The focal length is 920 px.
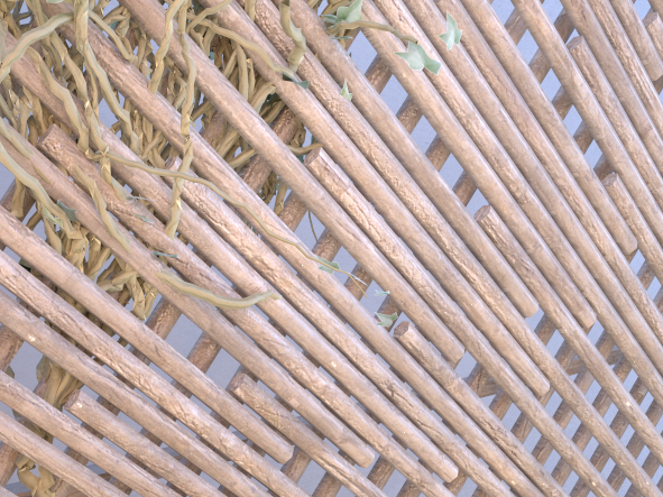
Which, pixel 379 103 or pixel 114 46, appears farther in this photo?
pixel 379 103

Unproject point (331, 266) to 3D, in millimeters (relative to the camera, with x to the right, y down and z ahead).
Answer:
(0, 23, 1187)

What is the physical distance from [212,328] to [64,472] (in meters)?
0.28

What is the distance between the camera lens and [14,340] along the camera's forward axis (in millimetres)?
1210

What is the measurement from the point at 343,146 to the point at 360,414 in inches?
14.9

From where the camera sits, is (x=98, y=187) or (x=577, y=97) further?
(x=577, y=97)

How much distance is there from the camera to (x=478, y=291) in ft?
5.26

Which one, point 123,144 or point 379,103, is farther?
point 379,103

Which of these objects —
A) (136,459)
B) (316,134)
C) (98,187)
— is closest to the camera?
(98,187)

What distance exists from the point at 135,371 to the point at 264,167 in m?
0.36

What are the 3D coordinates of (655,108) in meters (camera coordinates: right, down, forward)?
(0.57, -0.23, 1.83)

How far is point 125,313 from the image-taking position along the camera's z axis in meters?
1.24

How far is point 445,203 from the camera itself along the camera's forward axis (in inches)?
61.0

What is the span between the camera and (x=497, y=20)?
160cm

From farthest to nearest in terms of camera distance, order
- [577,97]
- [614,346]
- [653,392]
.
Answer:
[614,346] > [653,392] > [577,97]

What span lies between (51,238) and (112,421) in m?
0.23

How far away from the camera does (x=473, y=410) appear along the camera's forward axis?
159cm

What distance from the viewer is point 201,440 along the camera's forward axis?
136cm

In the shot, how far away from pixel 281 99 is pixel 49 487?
621mm

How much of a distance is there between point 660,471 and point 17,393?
10.5 feet

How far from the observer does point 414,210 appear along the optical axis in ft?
4.98

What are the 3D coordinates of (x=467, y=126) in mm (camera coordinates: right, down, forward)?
(208, -171, 1577)

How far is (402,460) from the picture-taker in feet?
4.91
